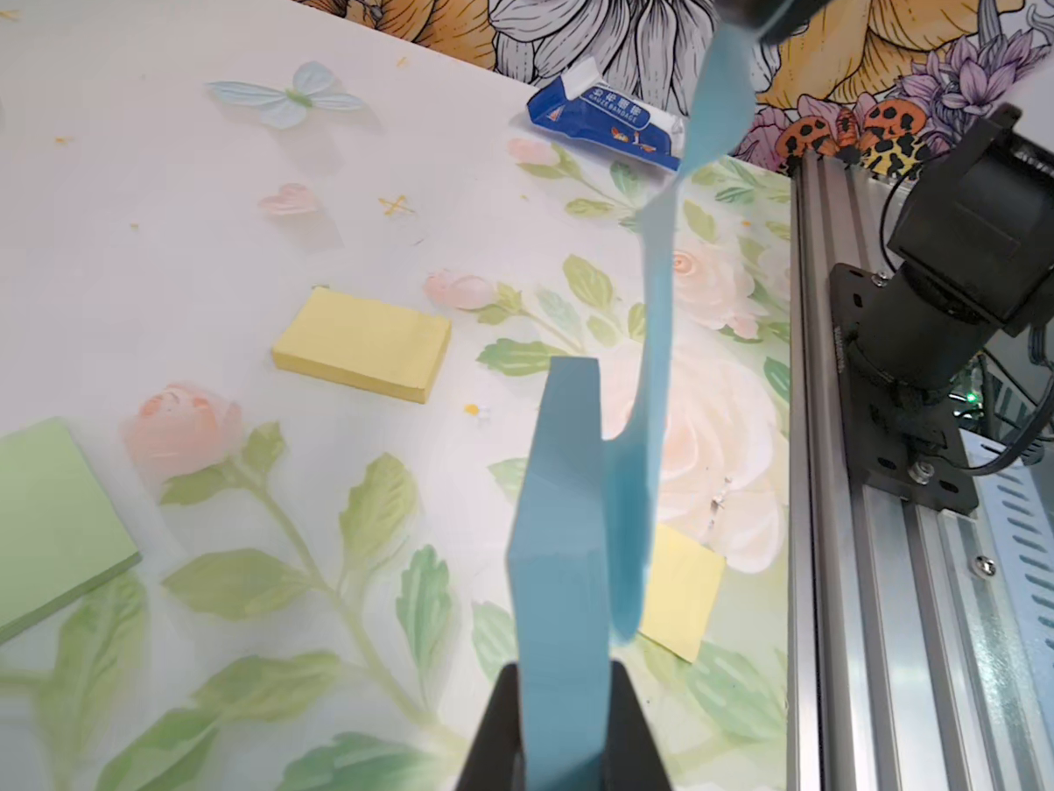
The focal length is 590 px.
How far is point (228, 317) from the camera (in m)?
0.313
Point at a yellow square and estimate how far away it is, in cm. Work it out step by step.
Pixel: (373, 346)
Endpoints: (290, 324), (440, 363)
Span in the image = √((440 − 290)² + (363 − 324)²) = 155 px
Real span ≈ 7.9 cm
Distance = focal length × real span ÷ span in the image = 590 × 7.9 ÷ 155 = 30.1 cm
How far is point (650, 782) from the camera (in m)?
0.069
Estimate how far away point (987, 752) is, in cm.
24.6
